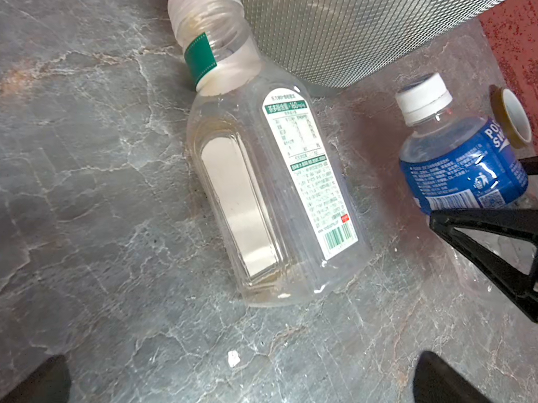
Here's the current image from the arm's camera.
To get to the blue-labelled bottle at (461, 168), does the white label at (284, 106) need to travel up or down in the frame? Down.
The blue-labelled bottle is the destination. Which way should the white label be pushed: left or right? Right.
